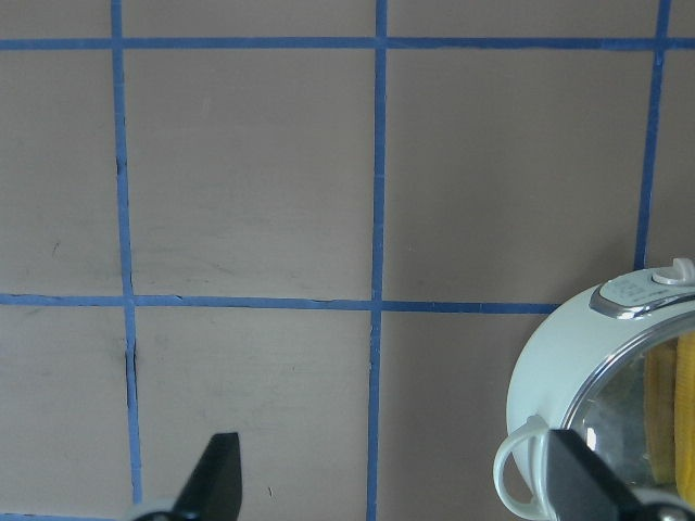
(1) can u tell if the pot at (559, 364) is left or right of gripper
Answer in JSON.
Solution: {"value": "right"}
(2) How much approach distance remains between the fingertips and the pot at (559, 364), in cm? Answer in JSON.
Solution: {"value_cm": 20.8}
